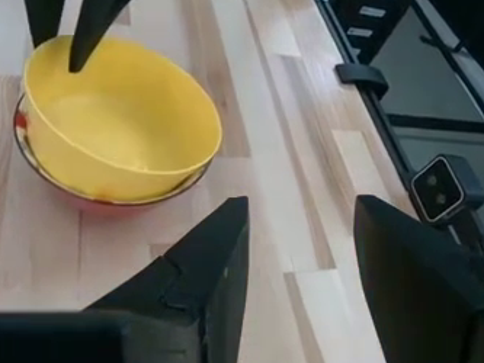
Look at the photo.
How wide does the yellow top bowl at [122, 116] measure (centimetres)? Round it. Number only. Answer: 11
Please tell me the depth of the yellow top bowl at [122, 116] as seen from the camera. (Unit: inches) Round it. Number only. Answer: 13
